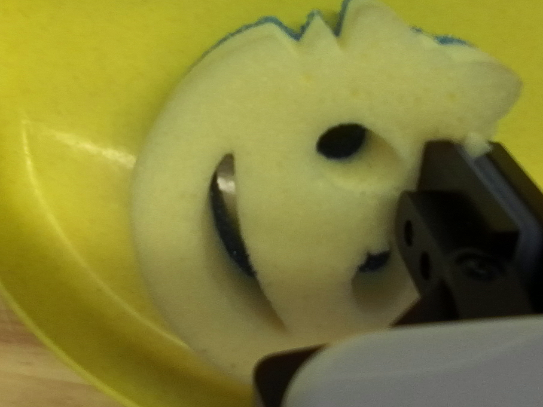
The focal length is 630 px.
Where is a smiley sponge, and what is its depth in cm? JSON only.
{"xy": [312, 107], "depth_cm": 15.2}
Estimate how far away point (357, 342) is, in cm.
7.8
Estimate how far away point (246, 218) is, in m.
0.16
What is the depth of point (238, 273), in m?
0.18
